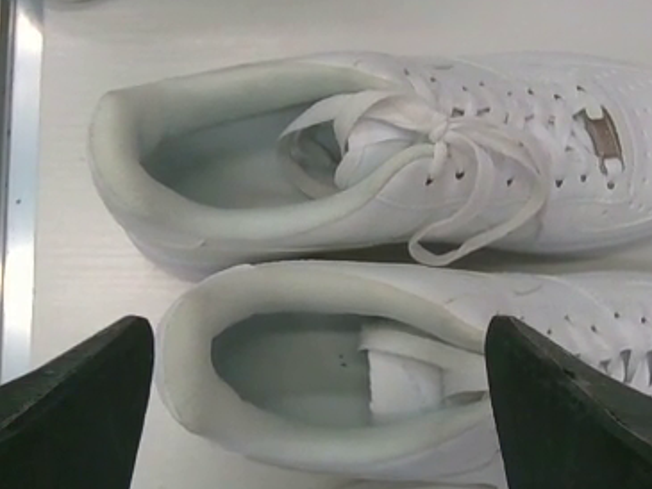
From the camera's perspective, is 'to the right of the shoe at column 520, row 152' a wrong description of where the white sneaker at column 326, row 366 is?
yes
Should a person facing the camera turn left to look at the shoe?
yes
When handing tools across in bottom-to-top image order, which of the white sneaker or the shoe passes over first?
the white sneaker
